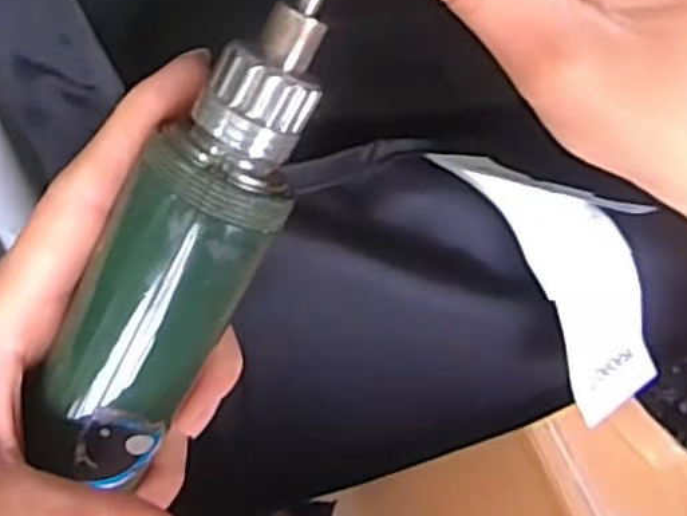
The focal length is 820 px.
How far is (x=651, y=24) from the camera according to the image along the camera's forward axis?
0.595 feet

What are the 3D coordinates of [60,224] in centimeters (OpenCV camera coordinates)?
(-7.3, -0.9, 20.2)

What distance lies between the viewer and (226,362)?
23.4cm

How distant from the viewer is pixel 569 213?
0.326 meters

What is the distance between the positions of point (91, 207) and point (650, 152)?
0.129 meters

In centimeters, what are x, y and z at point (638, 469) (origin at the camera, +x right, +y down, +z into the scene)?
(21.6, 16.3, 68.6)

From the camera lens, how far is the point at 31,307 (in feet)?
0.664

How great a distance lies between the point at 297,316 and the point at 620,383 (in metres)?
0.129

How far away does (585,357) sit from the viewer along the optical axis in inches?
12.77

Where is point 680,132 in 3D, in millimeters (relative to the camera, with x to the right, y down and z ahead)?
(69, -26, 198)

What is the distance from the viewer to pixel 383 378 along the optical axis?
13.23 inches

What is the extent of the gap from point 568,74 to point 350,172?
0.111 meters

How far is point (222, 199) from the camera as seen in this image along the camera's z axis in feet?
0.617

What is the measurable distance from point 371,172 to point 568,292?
8.3 cm

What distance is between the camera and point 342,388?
327 millimetres

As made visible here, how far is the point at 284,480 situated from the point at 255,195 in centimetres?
19.0

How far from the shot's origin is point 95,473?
21.0 centimetres
